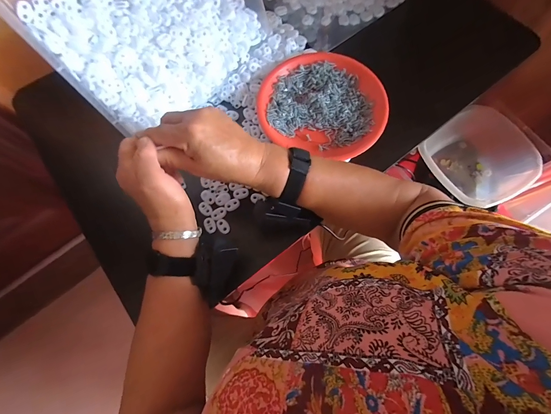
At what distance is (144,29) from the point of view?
389 millimetres

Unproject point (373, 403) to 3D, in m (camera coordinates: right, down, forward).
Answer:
(0.062, 0.124, 0.172)

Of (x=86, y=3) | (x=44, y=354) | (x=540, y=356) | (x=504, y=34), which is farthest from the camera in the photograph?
(x=44, y=354)

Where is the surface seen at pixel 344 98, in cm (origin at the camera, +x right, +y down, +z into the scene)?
(11.0, -17.5, 43.7)

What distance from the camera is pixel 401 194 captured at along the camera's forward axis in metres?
0.32

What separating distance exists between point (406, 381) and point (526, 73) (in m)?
0.79

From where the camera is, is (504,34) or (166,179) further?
(504,34)

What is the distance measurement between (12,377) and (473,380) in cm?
164.8

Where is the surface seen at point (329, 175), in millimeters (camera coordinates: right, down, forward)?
(64, -38, 323)

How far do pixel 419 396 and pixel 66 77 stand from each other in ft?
1.36

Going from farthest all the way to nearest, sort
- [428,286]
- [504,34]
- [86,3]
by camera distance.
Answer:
[504,34] → [86,3] → [428,286]

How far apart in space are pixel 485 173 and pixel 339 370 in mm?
653

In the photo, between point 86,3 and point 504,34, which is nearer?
point 86,3

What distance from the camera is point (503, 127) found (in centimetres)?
59.9

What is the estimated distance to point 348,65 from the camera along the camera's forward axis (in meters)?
0.44

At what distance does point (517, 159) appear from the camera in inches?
23.28

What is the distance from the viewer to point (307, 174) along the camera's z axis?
319mm

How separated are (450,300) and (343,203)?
151 mm

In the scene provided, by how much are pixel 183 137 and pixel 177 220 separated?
0.09 m

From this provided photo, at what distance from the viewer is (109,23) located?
374 millimetres

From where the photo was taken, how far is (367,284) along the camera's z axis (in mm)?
246

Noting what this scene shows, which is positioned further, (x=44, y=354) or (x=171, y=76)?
(x=44, y=354)

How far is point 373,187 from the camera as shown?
32.0 cm
